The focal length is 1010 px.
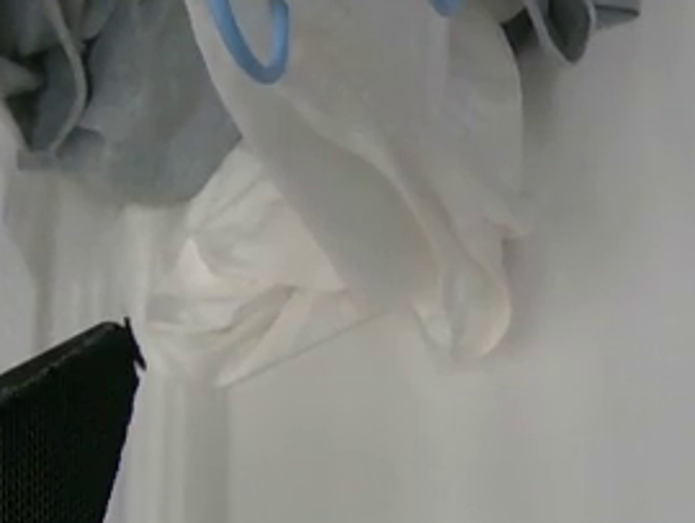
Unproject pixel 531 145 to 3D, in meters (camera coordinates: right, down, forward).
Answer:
(0.094, -0.059, 0.507)

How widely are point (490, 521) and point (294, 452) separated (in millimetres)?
97

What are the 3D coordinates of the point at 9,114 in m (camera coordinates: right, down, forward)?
(-0.156, -0.069, 0.483)

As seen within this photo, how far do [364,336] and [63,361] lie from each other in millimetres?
370

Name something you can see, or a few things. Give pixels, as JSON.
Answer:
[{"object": "blue hanger", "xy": [220, 6]}]

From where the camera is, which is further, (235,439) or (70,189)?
(70,189)

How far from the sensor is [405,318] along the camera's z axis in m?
0.491

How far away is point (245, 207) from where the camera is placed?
19.50 inches

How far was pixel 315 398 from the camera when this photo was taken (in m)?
0.490

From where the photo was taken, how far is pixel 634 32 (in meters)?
0.516

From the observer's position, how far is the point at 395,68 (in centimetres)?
26.1

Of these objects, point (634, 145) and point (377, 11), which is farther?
point (634, 145)

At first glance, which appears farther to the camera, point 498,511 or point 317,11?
point 498,511

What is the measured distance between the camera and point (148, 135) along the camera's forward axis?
1.632 feet

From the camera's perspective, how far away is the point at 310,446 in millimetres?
482

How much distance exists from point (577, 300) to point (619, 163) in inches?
2.92

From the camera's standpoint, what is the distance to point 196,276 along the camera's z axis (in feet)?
1.643
